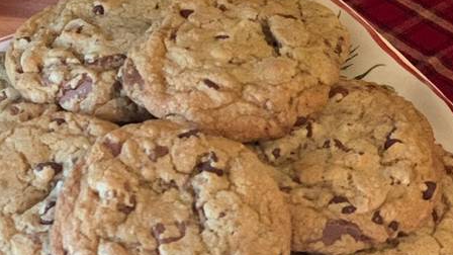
physical length of the chocolate chip at <340, 231>	15 mm
distance between the chocolate chip at <340, 231> and the stack of chocolate chip cookies at <176, 184>	67 mm
depth reading for the stack of chocolate chip cookies	489 mm
